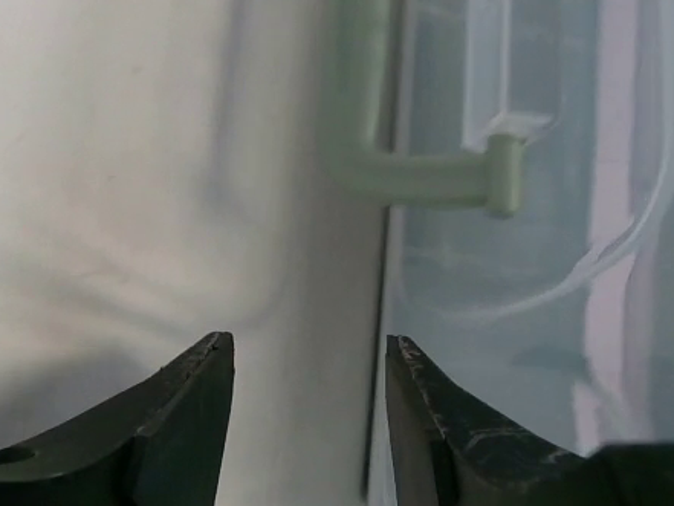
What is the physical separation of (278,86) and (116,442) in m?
0.171

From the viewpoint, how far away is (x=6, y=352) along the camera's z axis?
0.121 m

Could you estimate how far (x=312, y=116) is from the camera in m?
0.253

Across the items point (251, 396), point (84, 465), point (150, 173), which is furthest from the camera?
point (251, 396)

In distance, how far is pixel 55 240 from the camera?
13.2cm

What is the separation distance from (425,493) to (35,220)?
9.7cm

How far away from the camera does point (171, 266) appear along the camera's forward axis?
6.72 inches

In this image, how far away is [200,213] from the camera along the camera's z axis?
0.602 feet

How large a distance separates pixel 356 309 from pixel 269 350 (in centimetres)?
9.1

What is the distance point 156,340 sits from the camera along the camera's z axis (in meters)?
0.166

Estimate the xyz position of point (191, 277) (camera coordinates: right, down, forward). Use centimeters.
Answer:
(-4.4, 0.7, 18.0)

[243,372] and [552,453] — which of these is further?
[243,372]

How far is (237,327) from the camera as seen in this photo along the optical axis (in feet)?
0.673

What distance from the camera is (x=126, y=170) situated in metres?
0.153

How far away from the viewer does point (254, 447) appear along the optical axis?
219 mm

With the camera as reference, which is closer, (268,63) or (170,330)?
(170,330)

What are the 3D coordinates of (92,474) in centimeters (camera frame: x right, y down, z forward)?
(-2.7, 2.5, 6.6)

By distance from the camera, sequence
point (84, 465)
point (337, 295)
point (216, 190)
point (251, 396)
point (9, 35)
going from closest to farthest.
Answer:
point (84, 465) → point (9, 35) → point (216, 190) → point (251, 396) → point (337, 295)

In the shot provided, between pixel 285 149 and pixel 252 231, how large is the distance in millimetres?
39

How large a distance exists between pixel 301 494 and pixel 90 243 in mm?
165

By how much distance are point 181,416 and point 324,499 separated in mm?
206

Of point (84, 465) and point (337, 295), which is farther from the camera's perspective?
point (337, 295)

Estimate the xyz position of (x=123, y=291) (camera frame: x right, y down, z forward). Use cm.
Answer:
(-5.5, 1.0, 15.3)
